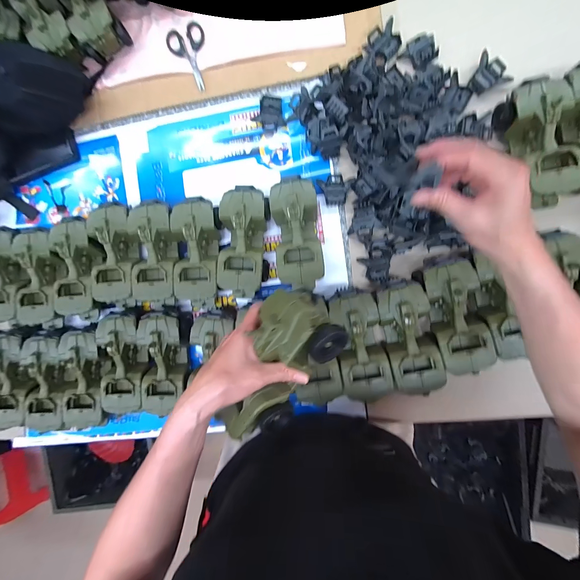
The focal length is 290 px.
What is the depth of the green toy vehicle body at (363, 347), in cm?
49.7
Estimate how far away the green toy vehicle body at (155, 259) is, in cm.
54.0
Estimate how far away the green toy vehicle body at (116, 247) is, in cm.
54.9
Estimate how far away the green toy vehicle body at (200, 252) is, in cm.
52.9
